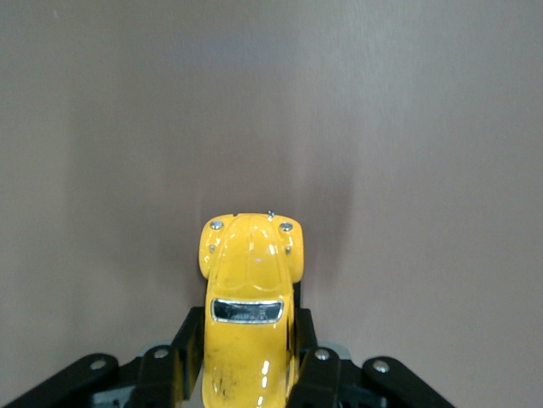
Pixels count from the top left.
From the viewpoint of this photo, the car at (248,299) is 5.1 inches away.
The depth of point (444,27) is 6.2 inches.
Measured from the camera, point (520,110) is 6.3 inches away.
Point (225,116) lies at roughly 6.3 inches from the camera.
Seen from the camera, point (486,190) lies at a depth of 6.4 inches.
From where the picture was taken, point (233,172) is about 6.4 inches away.
